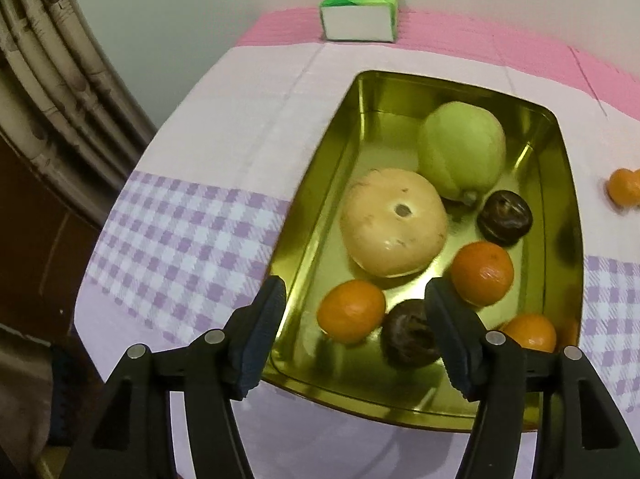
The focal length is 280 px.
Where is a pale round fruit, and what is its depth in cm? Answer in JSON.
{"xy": [393, 227], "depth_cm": 14.5}
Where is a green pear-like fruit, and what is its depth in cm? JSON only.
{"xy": [463, 149], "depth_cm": 16.3}
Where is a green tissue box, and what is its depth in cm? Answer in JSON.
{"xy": [359, 9], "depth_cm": 29.3}
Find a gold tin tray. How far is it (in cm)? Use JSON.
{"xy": [566, 181], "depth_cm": 15.7}
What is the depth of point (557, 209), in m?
0.166
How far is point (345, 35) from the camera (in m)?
0.330
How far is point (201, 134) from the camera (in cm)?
26.9
